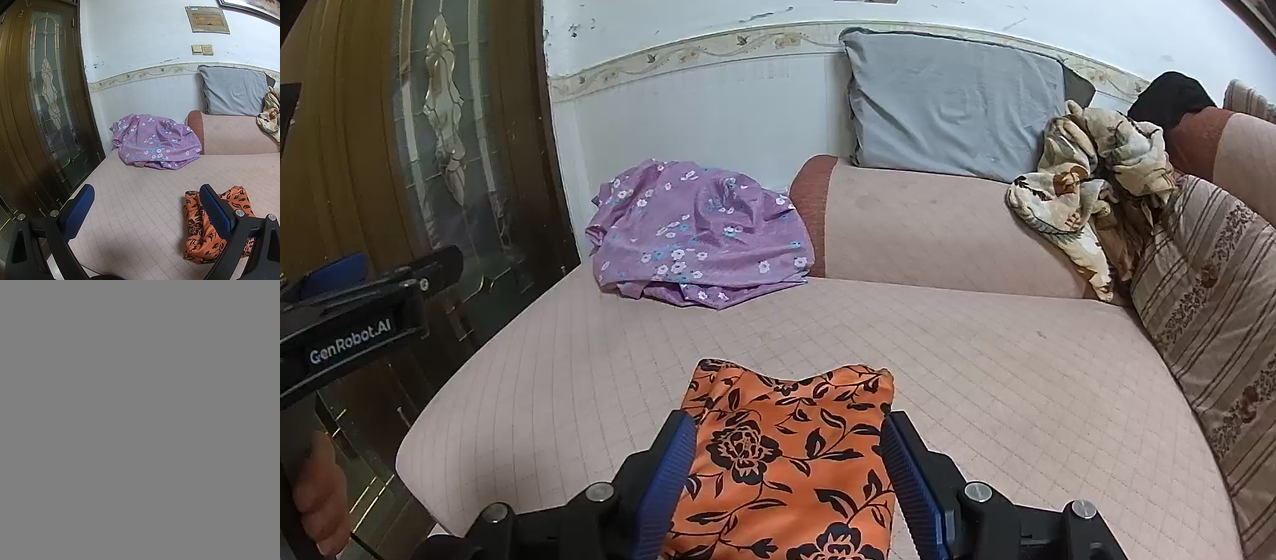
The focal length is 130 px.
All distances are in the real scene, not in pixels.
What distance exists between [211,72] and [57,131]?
119.7cm

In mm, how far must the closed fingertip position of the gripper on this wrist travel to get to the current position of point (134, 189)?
472

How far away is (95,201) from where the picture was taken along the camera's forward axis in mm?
514

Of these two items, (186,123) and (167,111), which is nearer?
(186,123)

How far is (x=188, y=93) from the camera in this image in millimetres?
950

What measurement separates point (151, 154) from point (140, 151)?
69mm

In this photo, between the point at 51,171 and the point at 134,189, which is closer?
the point at 134,189

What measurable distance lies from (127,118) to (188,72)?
2.005ft

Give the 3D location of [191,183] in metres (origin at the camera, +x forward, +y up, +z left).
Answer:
(0.529, -0.193, -0.226)

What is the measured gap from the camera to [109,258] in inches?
10.51

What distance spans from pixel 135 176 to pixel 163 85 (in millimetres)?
744

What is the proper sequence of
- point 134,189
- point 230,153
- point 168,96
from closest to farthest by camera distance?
point 134,189
point 230,153
point 168,96

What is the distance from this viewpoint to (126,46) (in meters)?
0.954

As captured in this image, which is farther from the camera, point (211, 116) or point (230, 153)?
point (211, 116)

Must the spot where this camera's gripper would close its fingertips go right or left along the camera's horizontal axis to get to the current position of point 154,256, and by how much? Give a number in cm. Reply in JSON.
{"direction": "right", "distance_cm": 3.1}

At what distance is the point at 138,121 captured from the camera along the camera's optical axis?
3.148ft

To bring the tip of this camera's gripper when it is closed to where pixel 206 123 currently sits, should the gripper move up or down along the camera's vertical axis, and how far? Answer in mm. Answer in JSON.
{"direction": "up", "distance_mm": 157}

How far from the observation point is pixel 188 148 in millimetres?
710

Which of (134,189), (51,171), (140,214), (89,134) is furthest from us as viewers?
(89,134)

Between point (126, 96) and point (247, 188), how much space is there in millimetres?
1108

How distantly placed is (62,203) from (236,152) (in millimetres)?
1290

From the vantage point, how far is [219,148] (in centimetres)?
71.8

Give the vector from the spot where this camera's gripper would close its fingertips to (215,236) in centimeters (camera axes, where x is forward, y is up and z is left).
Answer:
(9.0, -19.2, -17.8)

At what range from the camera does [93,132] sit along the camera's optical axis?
1.229m

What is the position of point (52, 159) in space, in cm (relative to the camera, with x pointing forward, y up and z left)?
(80.4, -13.1, 63.5)

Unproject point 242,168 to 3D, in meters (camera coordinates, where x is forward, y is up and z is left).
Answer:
(0.530, -0.141, -0.539)

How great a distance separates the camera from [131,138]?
0.911m
